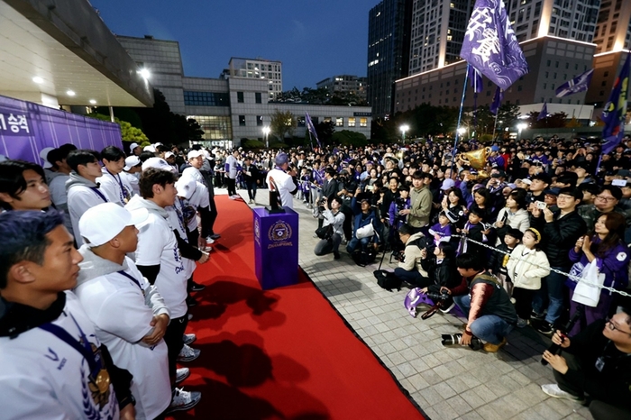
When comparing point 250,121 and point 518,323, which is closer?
point 518,323

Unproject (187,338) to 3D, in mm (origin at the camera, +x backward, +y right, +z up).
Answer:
(-3883, -1733, -1745)

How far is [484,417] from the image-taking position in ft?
9.23

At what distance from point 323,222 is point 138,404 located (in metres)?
5.83

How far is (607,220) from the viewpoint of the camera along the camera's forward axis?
3557 millimetres

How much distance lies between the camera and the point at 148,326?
75.2 inches

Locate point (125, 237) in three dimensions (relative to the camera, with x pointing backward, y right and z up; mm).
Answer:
(-1921, -1275, -185)

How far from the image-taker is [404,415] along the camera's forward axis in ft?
9.38

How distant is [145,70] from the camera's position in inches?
626

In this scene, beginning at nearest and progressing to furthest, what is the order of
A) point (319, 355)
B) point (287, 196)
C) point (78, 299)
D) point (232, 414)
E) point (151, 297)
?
point (78, 299) < point (151, 297) < point (232, 414) < point (319, 355) < point (287, 196)

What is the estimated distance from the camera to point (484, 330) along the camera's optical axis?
3.51 metres

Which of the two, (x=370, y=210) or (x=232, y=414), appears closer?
(x=232, y=414)

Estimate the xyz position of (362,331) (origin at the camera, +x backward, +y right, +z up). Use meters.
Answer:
(-4.09, 0.68, -1.73)

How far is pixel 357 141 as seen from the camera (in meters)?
41.9

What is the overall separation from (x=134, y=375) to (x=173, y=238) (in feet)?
4.21

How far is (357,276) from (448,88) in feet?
269

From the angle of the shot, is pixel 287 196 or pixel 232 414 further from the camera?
pixel 287 196

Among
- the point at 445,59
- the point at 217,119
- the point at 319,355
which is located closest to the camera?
the point at 319,355

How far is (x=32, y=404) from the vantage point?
1.15 metres

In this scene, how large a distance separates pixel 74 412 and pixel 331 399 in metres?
2.39

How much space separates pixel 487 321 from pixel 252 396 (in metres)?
2.89

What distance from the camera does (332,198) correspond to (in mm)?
6949

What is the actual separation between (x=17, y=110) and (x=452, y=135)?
5634 centimetres
